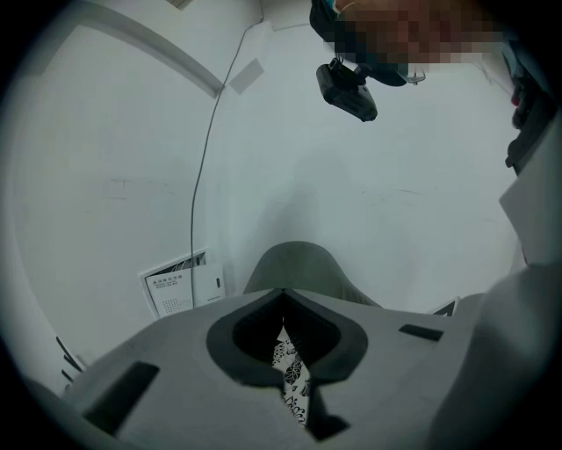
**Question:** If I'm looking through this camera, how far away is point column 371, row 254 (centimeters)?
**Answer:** 48.4 cm

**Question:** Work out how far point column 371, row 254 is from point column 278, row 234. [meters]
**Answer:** 0.405 m

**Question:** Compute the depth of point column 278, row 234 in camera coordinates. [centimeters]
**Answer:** 58.6 cm

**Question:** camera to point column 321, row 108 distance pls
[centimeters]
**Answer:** 44.6 cm

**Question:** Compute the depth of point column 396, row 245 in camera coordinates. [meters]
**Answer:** 0.446 m

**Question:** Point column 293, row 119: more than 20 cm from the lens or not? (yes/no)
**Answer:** yes

